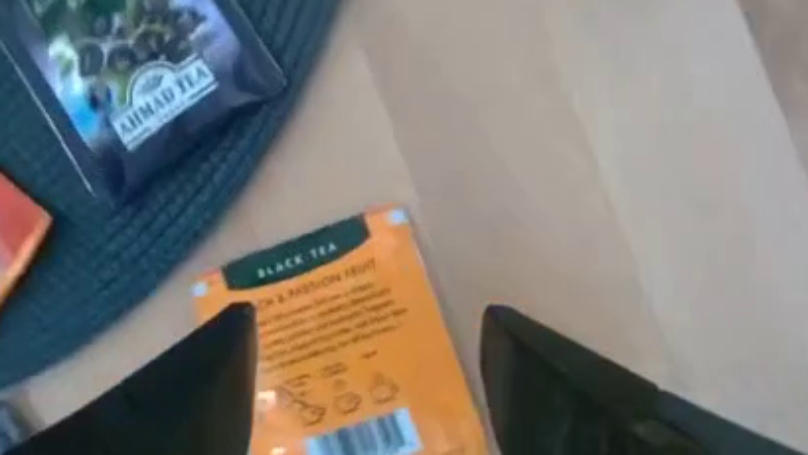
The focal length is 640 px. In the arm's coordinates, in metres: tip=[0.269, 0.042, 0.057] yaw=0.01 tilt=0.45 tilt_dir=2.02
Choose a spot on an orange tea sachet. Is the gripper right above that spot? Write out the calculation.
Orange tea sachet: pixel (344, 361)
Where the gripper would land: (400, 321)
Gap right in the picture ≈ -0.015 m
Gap up in the picture ≈ -0.011 m
Picture right, in the arm's axes = (cos(yaw), sin(yaw)) = (cos(0.01), sin(0.01)) = (1.000, 0.010)
Picture up, in the arm's axes = (-sin(yaw), cos(yaw)) = (-0.010, 1.000)
Move = gap right * picture right + gap up * picture up = -0.015 * (1.000, 0.010) + (-0.011) * (-0.010, 1.000) = (-0.015, -0.011) m
Goal = tip + move = (0.269, 0.042) + (-0.015, -0.011) = (0.254, 0.031) m
Length of the move = sqrt((-0.015)^2 + (-0.011)^2) = 0.019 m
Lined up (within 0.02 m)? 0.019 < 0.02, so yes
